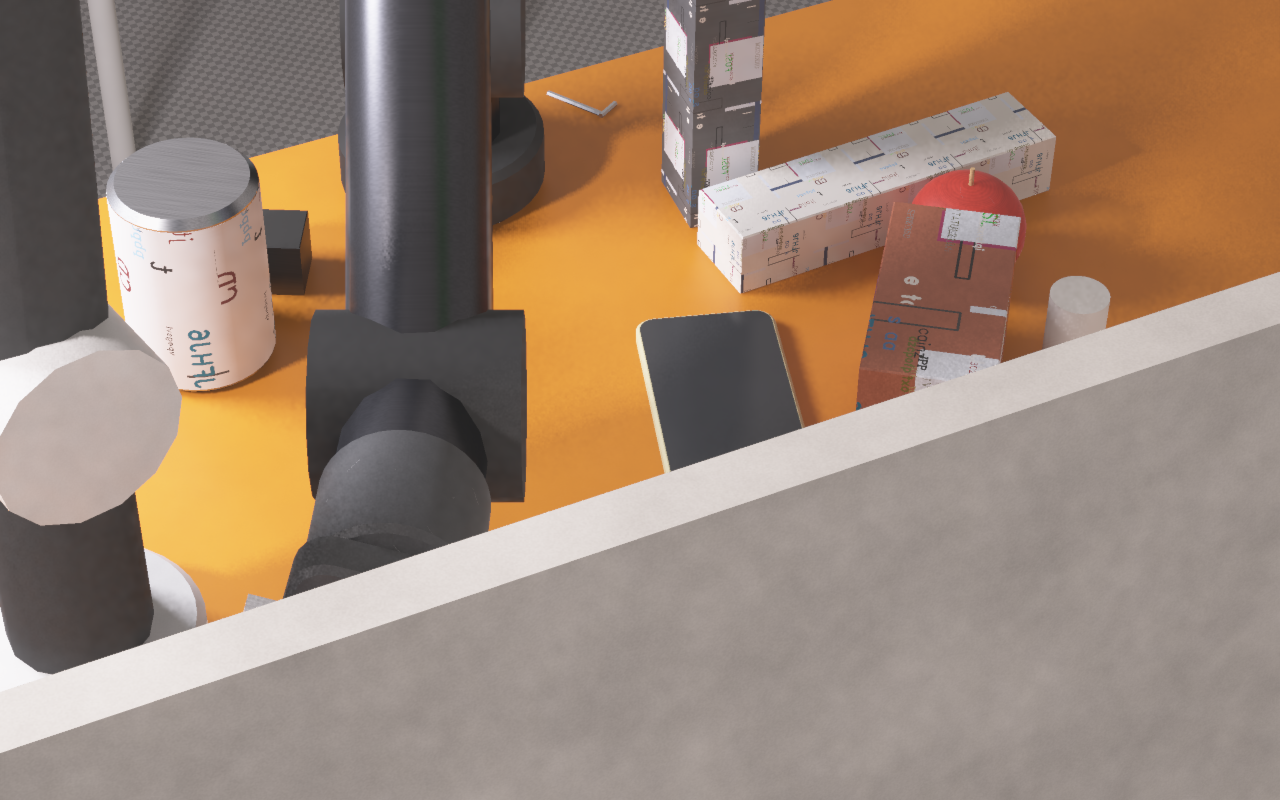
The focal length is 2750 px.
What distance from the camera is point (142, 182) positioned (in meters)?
1.333

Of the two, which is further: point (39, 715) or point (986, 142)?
point (986, 142)

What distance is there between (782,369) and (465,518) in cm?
31.3

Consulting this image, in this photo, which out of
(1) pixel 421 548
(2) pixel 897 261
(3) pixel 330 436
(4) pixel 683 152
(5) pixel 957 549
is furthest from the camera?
(4) pixel 683 152

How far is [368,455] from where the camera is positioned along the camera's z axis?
1.132m

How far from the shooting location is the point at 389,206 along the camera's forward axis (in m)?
1.209

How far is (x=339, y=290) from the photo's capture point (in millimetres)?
1445

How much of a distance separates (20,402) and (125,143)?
201.5 cm

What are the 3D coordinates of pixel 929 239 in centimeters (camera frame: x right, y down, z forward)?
(14.3, -7.9, 135.5)

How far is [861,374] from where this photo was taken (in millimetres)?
1284

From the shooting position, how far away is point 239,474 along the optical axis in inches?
52.74

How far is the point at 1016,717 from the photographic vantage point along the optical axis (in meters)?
0.882

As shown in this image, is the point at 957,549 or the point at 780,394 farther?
the point at 780,394

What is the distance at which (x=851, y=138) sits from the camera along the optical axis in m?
1.550

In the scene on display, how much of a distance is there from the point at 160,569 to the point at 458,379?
0.173 meters

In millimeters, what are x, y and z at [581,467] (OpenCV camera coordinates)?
(-29, 33, 1345)

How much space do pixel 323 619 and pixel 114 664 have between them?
5.5 centimetres
